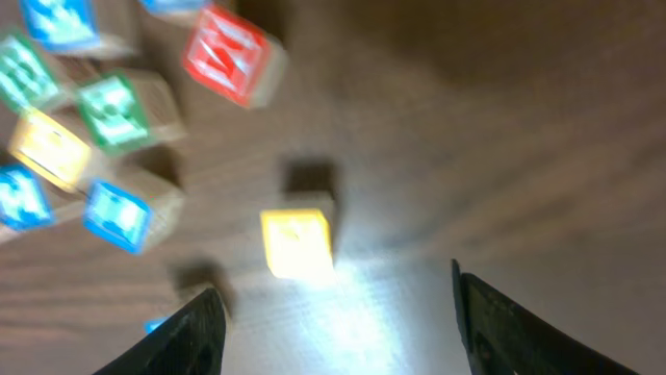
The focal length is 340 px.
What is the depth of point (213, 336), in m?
0.087
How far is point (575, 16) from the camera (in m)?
0.147
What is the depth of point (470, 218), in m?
0.176
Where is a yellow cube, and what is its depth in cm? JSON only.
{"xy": [295, 228], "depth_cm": 15.8}
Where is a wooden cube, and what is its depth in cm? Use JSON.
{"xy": [234, 60], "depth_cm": 14.3}
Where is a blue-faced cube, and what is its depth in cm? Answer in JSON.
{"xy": [26, 211], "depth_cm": 17.7}
